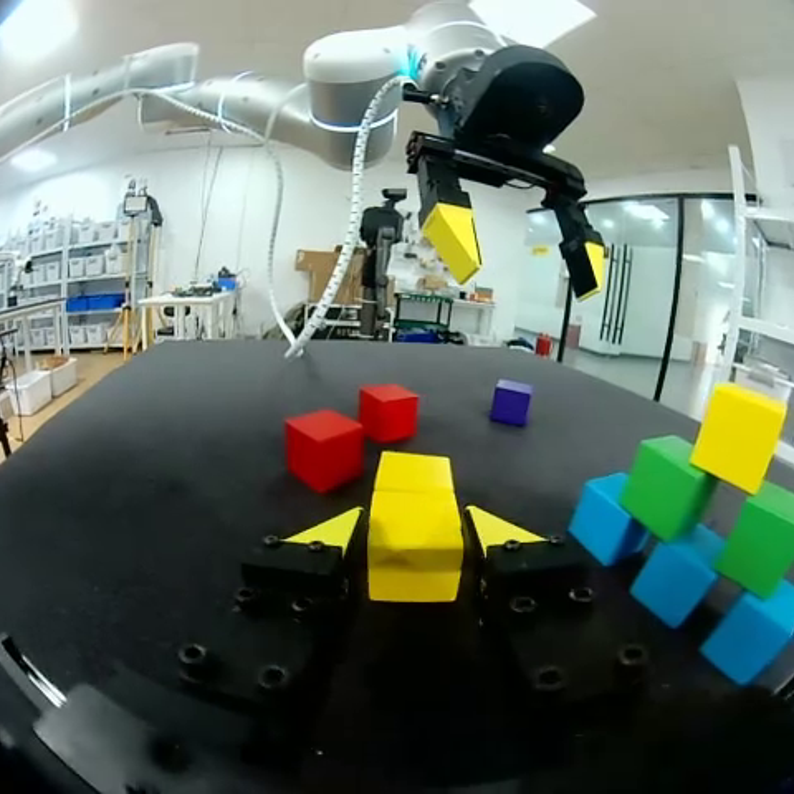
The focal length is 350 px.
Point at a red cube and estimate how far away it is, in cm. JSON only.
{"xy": [323, 439], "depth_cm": 15.8}
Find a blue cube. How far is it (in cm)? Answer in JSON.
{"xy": [675, 578], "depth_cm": 8.9}
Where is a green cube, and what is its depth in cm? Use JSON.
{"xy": [669, 492], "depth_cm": 9.9}
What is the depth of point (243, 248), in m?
3.44
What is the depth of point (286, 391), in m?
0.30
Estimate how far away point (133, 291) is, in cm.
274.7
